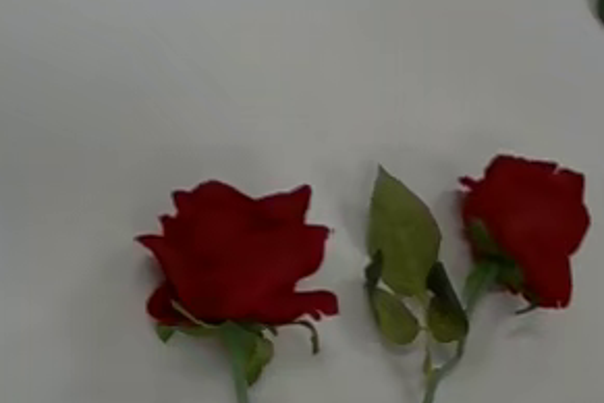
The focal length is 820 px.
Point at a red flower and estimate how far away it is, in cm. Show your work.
Location: (532, 217)
Edges: (525, 158), (525, 296)
Size in pixels = 296 − 158 = 138 px
True size ≈ 8.1 cm
Depth = focal length × true size / size in pixels = 820 × 8.1 / 138 = 48.1 cm
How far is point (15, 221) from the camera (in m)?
0.367
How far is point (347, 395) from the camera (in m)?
0.433
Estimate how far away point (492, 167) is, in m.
0.483
